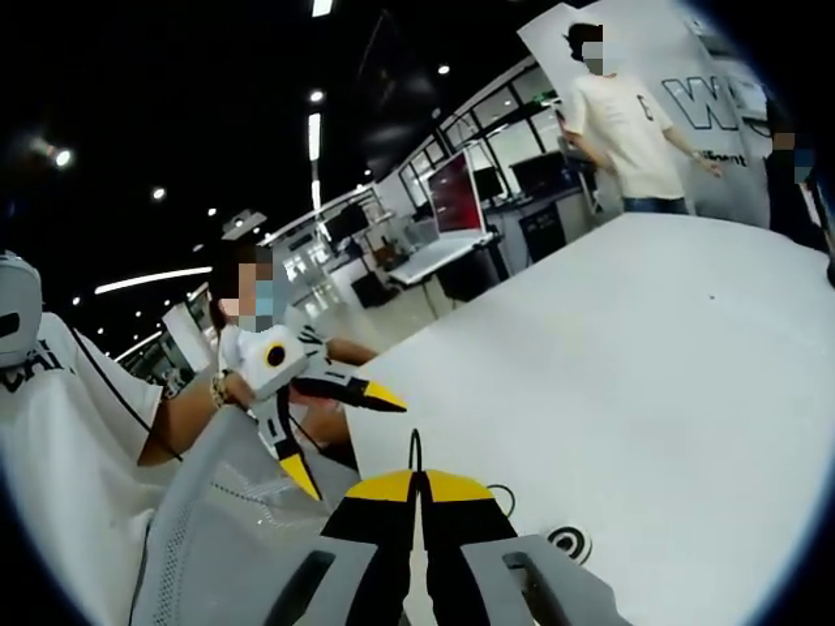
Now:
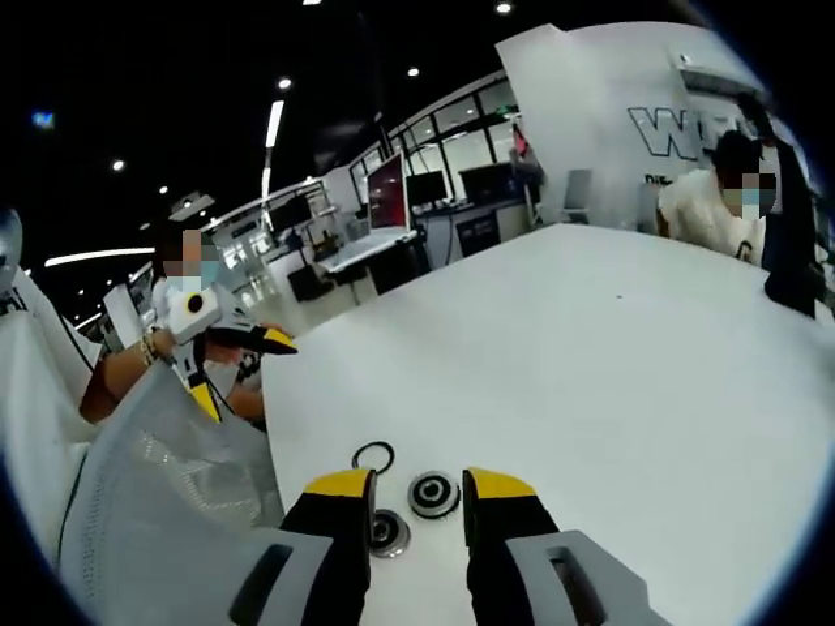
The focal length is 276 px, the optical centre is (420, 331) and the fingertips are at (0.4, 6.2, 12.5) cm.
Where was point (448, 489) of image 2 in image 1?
[582, 541]
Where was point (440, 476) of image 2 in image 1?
[573, 528]
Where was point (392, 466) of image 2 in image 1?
[514, 511]
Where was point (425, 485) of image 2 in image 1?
[559, 538]
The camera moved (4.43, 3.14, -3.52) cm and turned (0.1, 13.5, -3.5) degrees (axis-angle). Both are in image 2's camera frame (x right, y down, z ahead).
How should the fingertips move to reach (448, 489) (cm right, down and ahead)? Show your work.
In image 1: (582, 541)
Lens distortion: too large to triangulate
Depth ≈ 19.1 cm
Right of the camera ≈ 2.1 cm
Down from the camera ≈ 12.4 cm
Offset = (right, down, depth) - fingertips = (2.1, 12.4, 19.1) - (0.4, 6.2, 12.5) = (1.7, 6.2, 6.6) cm
Between the fingers? no
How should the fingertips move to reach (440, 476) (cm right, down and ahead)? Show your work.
In image 1: (573, 528)
Lens distortion: too large to triangulate
Depth ≈ 20.2 cm
Right of the camera ≈ 1.6 cm
Down from the camera ≈ 11.7 cm
Offset = (right, down, depth) - fingertips = (1.6, 11.7, 20.2) - (0.4, 6.2, 12.5) = (1.2, 5.5, 7.7) cm
Between the fingers? no
